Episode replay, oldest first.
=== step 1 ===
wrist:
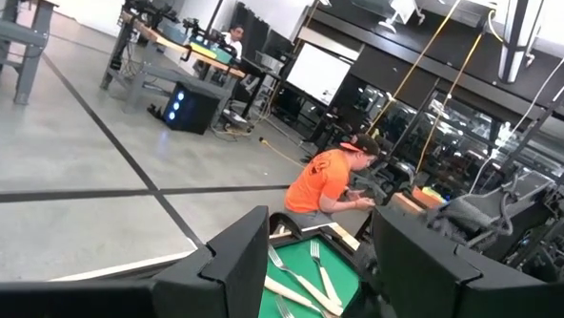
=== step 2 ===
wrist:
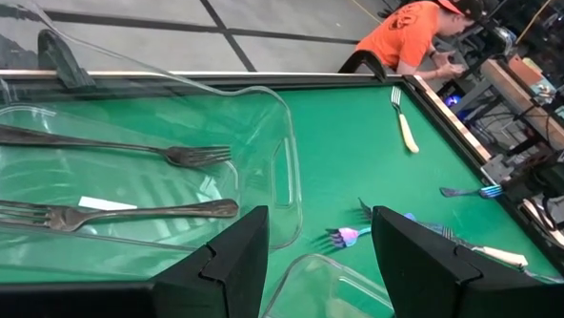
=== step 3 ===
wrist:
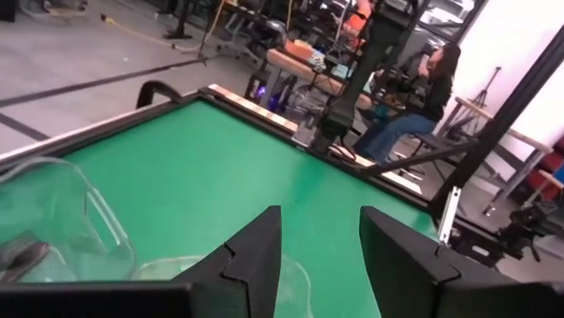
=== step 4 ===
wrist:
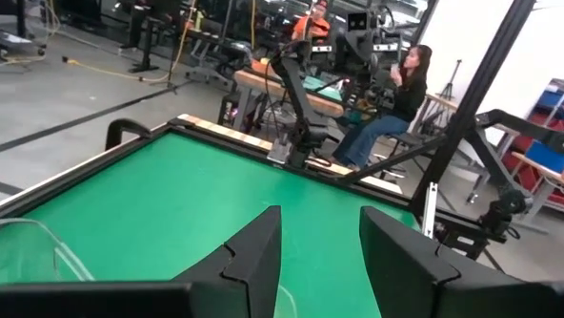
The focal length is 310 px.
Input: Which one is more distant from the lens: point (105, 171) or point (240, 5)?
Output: Point (240, 5), by depth.
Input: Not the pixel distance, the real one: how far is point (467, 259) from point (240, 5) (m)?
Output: Roughly 4.91 meters.
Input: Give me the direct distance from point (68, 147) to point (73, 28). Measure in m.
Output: ~3.88 meters
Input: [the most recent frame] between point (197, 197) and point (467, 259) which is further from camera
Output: Point (197, 197) lies farther out.
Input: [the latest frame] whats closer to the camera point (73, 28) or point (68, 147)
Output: It looks like point (68, 147) is nearer.
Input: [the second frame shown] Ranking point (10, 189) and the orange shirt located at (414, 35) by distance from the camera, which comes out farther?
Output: The orange shirt located at (414, 35) is more distant.
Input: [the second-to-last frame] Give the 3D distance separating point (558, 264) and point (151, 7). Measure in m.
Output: 6.72 meters
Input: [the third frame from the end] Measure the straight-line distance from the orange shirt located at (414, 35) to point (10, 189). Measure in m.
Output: Around 2.19 meters.
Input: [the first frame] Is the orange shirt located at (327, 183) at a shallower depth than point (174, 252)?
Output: no
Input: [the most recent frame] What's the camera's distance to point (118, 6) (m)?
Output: Looks like 4.73 meters.
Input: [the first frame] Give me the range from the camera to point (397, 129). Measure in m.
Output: 4.86 meters from the camera.
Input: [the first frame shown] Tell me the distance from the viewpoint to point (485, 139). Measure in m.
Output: Its depth is about 4.29 meters.
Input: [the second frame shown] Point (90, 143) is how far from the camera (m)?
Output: I'd say 0.30 meters.
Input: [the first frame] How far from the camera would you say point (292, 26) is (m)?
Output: The depth is 5.43 meters.
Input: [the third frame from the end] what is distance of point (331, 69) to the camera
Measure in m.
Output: Somewhere near 2.56 meters.
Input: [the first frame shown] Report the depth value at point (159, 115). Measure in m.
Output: Approximately 3.44 meters.
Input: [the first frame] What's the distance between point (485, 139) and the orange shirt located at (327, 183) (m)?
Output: roughly 3.37 meters
